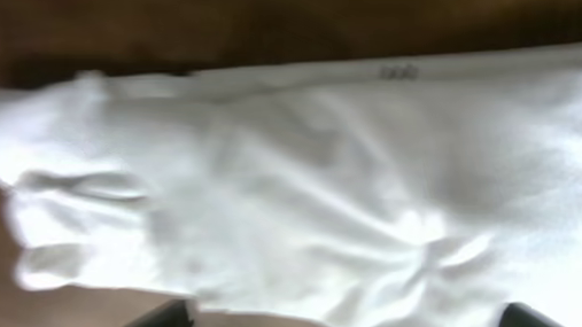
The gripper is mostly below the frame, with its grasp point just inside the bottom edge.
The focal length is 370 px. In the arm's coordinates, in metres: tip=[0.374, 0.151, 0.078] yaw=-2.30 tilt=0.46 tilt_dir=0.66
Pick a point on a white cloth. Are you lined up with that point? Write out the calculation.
White cloth: at (372, 196)
Spot straight below the gripper: (427, 206)
Error right in the picture ≈ -0.025 m
Error up in the picture ≈ 0.000 m
Picture right, in the arm's axes = (cos(yaw), sin(yaw)) = (cos(-2.30), sin(-2.30)) = (-0.666, -0.746)
Picture up, in the arm's axes = (-sin(yaw), cos(yaw)) = (0.746, -0.666)
Move = error right * picture right + error up * picture up = -0.025 * (-0.666, -0.746) + 0.000 * (0.746, -0.666) = (0.017, 0.019) m
Goal = tip + move = (0.374, 0.151) + (0.017, 0.019) = (0.391, 0.170) m
Length of the move = sqrt(0.017^2 + 0.019^2) = 0.025 m
Lined up (within 0.02 m)? 0.025 >= 0.02, so no
